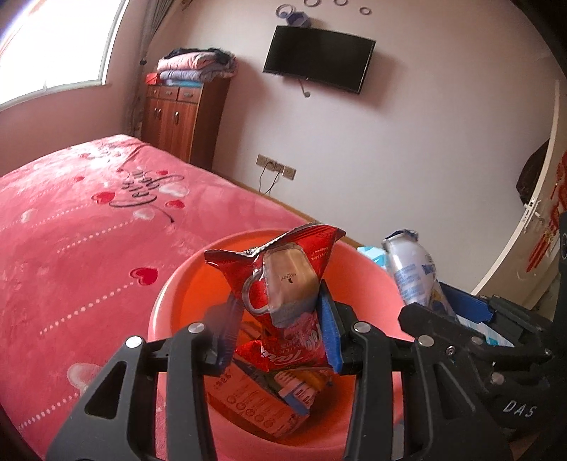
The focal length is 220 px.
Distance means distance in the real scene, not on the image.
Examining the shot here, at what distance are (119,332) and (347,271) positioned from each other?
37.6 cm

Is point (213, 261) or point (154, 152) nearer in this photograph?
point (213, 261)

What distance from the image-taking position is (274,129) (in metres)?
1.54

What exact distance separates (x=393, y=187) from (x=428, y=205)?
11.01 inches

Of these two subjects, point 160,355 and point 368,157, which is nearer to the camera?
point 160,355

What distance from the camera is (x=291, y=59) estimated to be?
1160 mm

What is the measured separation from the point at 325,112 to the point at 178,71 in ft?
4.00

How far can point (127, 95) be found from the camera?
5.048 ft

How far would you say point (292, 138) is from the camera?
150.5 cm

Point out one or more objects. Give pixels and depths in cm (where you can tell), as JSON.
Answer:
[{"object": "orange basin", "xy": [177, 294], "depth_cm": 13.9}, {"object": "wall TV", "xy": [319, 59], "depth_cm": 108.1}, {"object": "crumpled red snack wrapper", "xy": [279, 284], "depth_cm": 10.1}, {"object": "bottle", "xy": [411, 273], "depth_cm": 11.0}, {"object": "pink blanket", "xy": [88, 231]}]

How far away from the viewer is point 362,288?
226 millimetres

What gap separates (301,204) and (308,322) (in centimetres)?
161.3

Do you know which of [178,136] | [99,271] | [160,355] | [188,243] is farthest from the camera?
[178,136]

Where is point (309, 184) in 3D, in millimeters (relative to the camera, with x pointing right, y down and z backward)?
(220, -353, -1589)

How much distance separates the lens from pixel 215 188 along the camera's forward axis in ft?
2.40

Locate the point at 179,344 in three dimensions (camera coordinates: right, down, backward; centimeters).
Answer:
(-3.6, 4.0, -6.4)

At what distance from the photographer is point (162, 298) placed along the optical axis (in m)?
0.13

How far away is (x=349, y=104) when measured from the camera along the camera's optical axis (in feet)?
3.99
